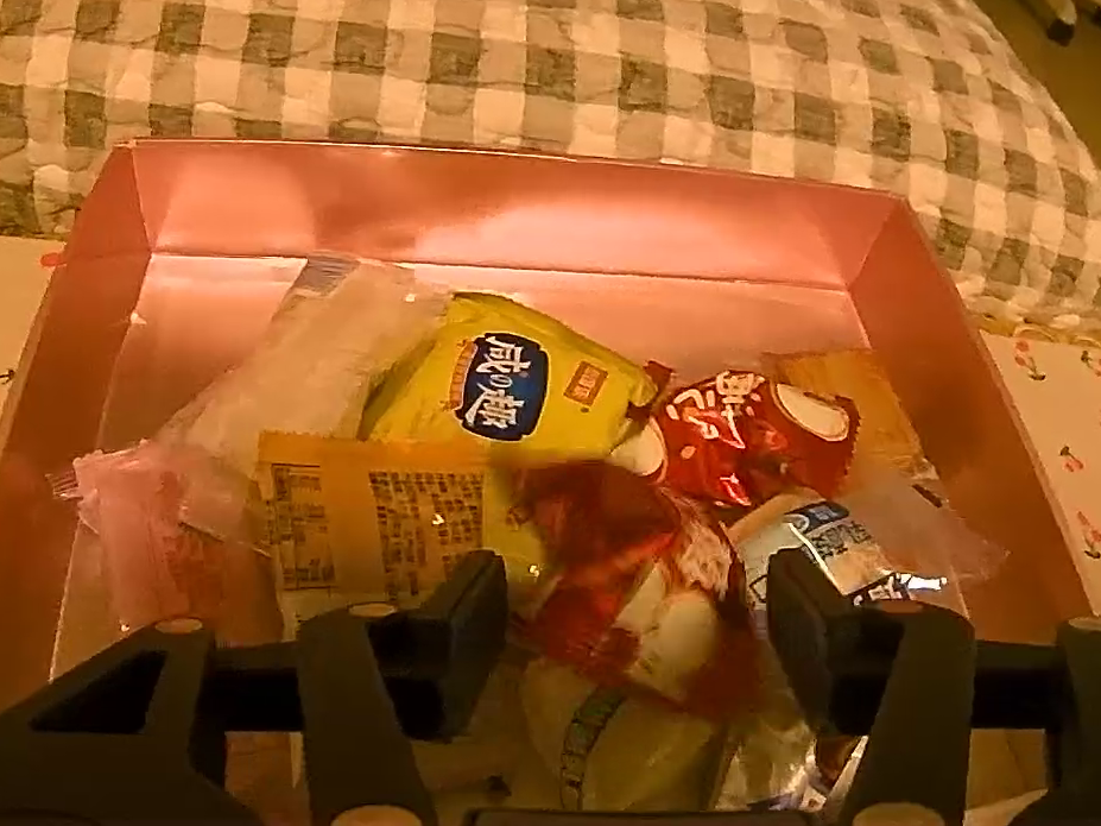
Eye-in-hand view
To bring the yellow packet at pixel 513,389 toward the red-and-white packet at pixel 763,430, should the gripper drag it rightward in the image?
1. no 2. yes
2
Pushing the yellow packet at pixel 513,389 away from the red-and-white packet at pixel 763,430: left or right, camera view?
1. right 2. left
2
